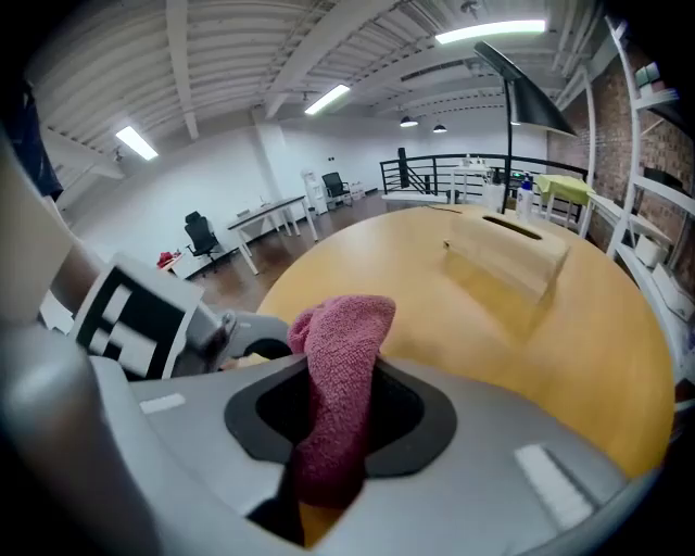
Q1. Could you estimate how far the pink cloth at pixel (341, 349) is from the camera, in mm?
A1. 87mm

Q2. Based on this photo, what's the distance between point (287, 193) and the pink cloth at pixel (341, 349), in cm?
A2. 428.9cm

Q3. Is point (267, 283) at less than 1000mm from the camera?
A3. no

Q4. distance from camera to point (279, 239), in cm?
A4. 323.5cm

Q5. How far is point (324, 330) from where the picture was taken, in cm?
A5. 9.6cm

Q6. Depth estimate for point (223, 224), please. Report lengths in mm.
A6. 3097mm

